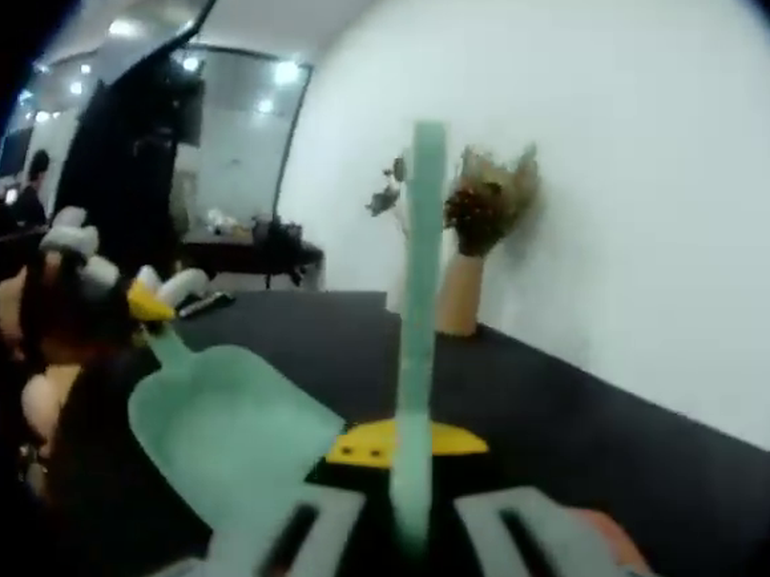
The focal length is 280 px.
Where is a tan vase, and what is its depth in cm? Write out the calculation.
Position in the image: (463, 275)
Endpoints: (454, 335), (464, 255)
Span in pixels = √((464 - 454)² + (335 - 255)²) = 81 px
Physical span ≈ 13.9 cm
Distance from the camera = focal length × physical span / span in pixels = 280 × 13.9 / 81 = 48.0 cm
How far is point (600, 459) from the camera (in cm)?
19.0
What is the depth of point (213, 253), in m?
0.939
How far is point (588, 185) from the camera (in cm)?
41.1
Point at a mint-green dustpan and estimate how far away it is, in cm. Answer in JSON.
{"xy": [228, 428], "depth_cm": 15.5}
